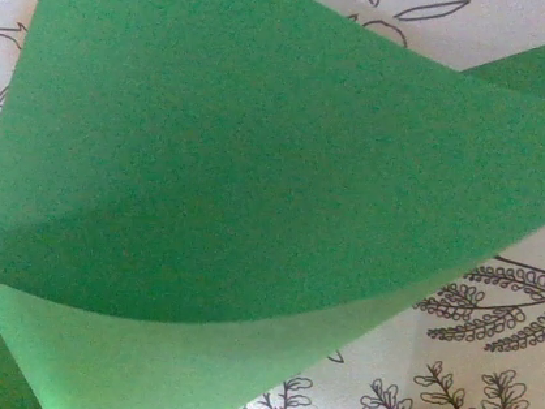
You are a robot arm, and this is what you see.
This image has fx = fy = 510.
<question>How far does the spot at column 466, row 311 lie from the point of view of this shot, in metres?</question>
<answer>0.084 m</answer>
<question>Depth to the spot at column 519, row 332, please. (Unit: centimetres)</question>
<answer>8.4 cm</answer>
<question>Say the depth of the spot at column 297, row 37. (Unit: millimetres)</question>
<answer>78 mm</answer>
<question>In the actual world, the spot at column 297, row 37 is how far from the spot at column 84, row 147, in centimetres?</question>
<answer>3.8 cm</answer>
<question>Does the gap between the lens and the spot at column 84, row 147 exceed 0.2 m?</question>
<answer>no</answer>
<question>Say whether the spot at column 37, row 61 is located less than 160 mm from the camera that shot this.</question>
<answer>yes</answer>
